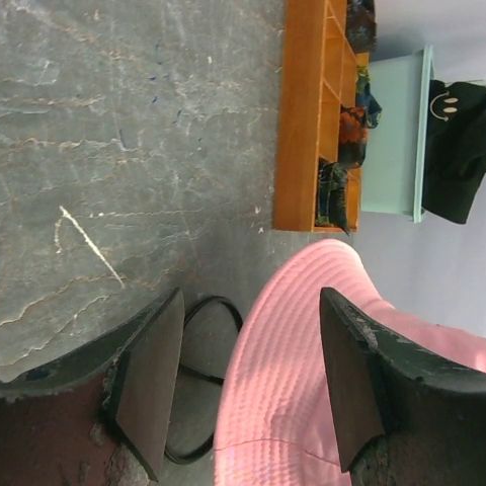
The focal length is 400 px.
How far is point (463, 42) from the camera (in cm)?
67.8
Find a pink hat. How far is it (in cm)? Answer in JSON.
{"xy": [275, 435], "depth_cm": 23.6}
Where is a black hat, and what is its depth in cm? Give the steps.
Location: (465, 144)
Edges: (458, 223), (467, 83)
Size in the image = √((467 − 458)² + (223 − 83)²) = 140 px
True size ≈ 24.9 cm
Distance = focal length × true size / size in the image = 400 × 24.9 / 140 = 71.1 cm
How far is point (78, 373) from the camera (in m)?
0.074
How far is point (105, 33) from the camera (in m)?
0.227
